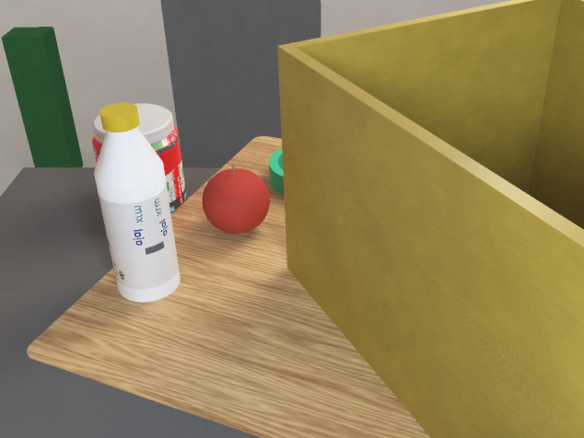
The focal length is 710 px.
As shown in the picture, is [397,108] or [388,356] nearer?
[388,356]

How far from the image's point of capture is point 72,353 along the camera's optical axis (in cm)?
58.8

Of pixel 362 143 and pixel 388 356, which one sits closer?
pixel 362 143

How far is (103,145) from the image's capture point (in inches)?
22.86

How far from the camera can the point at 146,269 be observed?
623mm

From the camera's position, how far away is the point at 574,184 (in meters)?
0.71

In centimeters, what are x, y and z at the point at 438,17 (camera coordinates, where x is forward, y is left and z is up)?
(61.1, -12.7, 17.5)

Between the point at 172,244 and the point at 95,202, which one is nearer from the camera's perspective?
the point at 172,244

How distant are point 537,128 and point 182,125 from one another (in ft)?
6.17

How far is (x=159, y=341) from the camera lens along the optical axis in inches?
23.51

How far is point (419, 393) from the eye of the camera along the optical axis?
50.0 centimetres

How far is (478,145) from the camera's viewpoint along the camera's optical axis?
2.306 feet

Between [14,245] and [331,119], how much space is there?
1.300 feet

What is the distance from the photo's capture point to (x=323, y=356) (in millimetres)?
576

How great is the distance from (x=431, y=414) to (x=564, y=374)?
6.16 inches

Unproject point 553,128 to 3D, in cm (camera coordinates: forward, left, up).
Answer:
(71.3, -26.4, 9.2)

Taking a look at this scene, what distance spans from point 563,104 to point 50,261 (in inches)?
20.88
